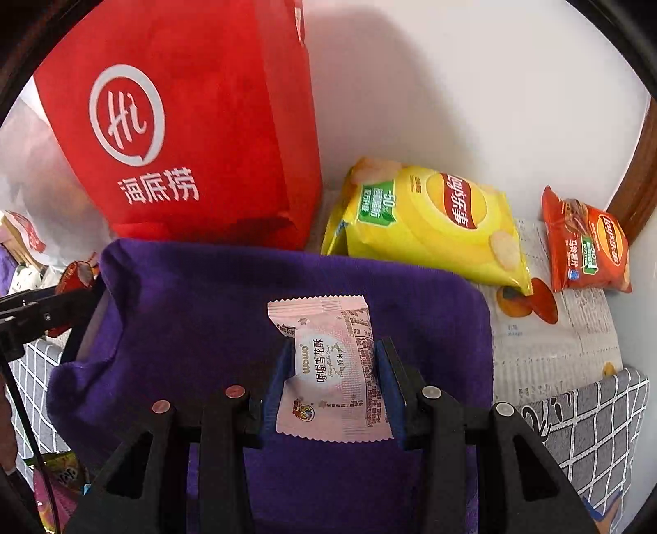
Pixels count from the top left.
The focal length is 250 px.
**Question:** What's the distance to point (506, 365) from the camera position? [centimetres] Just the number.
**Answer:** 15.3

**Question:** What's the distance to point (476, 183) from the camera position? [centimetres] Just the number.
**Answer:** 20.8

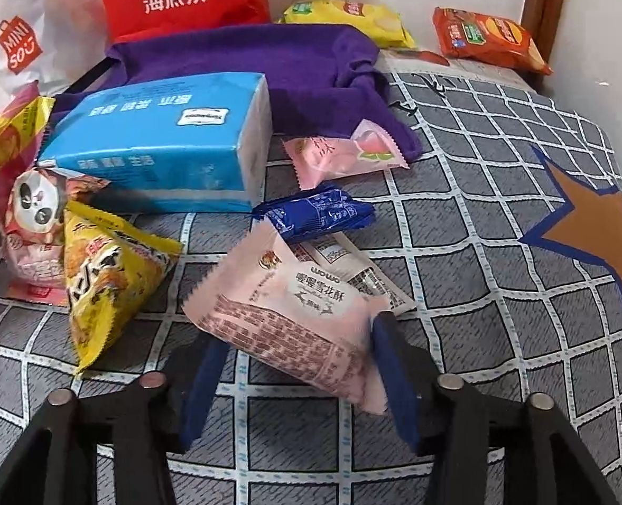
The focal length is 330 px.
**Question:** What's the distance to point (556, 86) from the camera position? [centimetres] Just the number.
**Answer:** 39.7

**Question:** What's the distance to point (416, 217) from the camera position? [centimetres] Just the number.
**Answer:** 18.7

